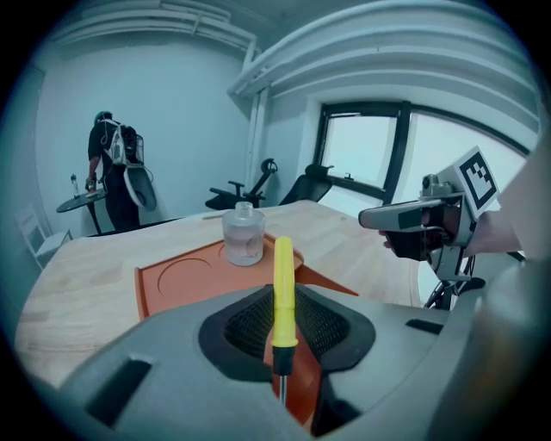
Query: What distance separates the surface at (269, 156) from the camera (centimeters)?
Result: The surface at (269, 156) has a depth from the camera of 166.8 centimetres.
Query: For this image, determine the depth of the surface at (317, 194). Answer in centimeters.
Result: The distance between the lens and the surface at (317, 194) is 106.7 centimetres.
Query: Can you tell if the surface at (390, 167) is closer to the camera than the surface at (207, 108)?
Result: Yes.
Query: The surface at (314, 261) vs the surface at (318, 189), which is nearer the lens?
Result: Of the surface at (314, 261) and the surface at (318, 189), nearest the camera position is the surface at (314, 261).
Query: From this vantage point, how far off is the surface at (271, 153) (centimeters)?
Result: The estimated depth of the surface at (271, 153) from the camera is 163.0 centimetres.
Query: How far is the surface at (318, 189) away from the surface at (271, 153) (centimeters)?
Result: The actual distance between the surface at (318, 189) and the surface at (271, 153) is close to 94.1 centimetres.
